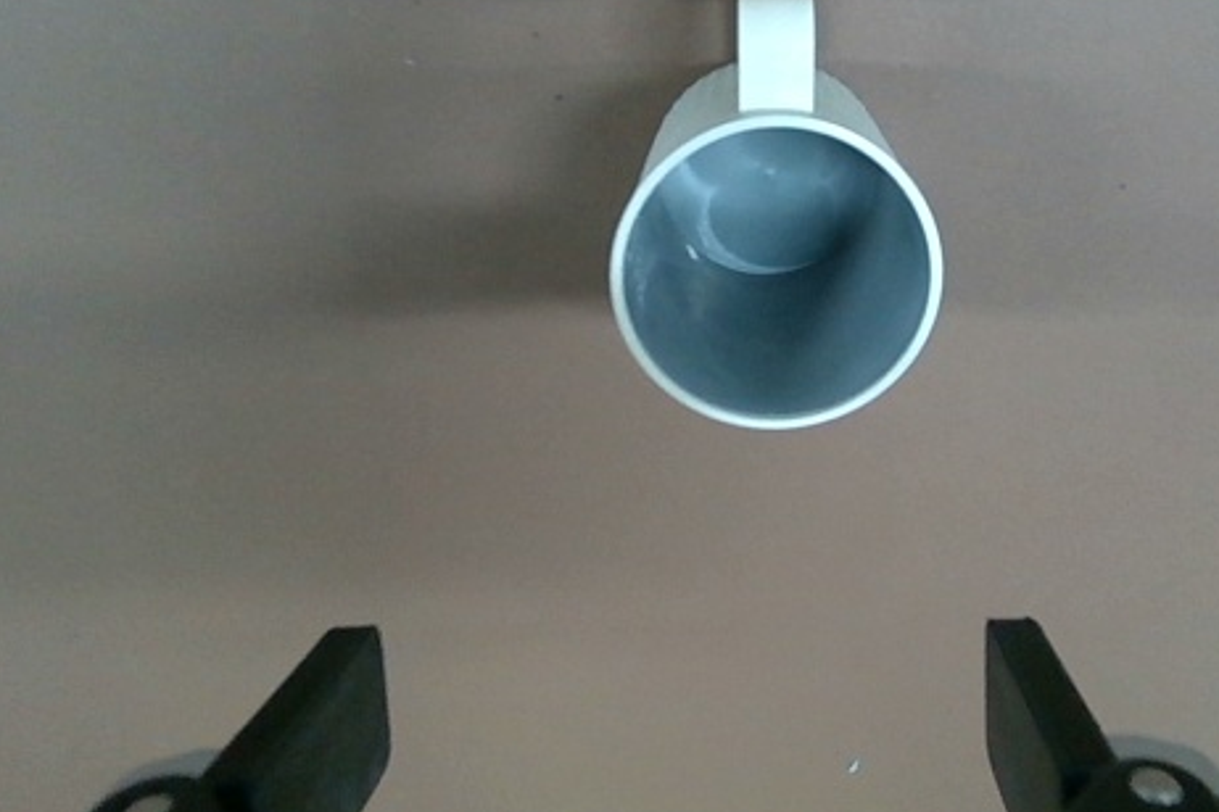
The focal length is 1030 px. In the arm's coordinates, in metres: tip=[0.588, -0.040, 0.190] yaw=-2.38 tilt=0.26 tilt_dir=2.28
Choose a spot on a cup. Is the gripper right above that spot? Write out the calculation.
Cup: pixel (777, 262)
Where the gripper would land: (723, 238)
Gap right in the image ≈ 0.017 m
Gap up in the image ≈ -0.008 m
Image right, in the arm's axes = (cos(yaw), sin(yaw)) = (cos(-2.38), sin(-2.38)) = (-0.724, -0.690)
Image up, in the arm's axes = (-sin(yaw), cos(yaw)) = (0.690, -0.724)
Move = gap right × image right + gap up × image up = 0.017 × (-0.724, -0.690) + (-0.008) × (0.690, -0.724) = (-0.018, -0.006) m
Target = tip + move = (0.588, -0.040) + (-0.018, -0.006) = (0.570, -0.046) m
Length of the move = √((-0.018)² + (-0.006)²) = 0.019 m
Lined up (within 0.02 m)? 0.019 < 0.02, so yes
